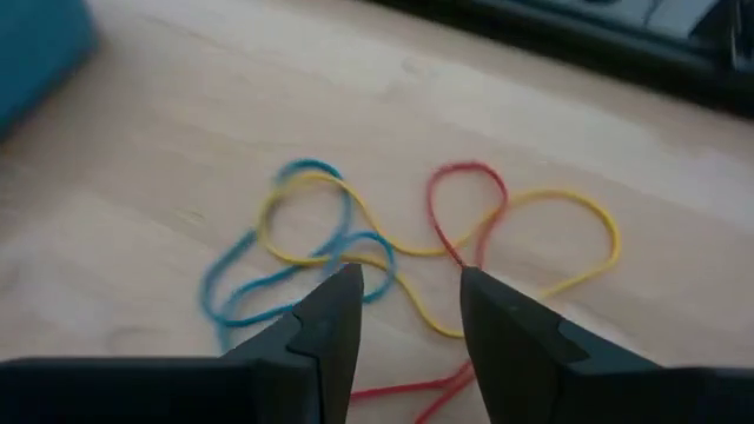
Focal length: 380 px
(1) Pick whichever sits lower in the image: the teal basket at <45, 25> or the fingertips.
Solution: the fingertips
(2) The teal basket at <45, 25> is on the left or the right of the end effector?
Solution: left
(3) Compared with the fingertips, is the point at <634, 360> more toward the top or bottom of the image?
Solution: bottom
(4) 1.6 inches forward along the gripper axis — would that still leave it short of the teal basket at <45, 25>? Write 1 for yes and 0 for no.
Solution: 1
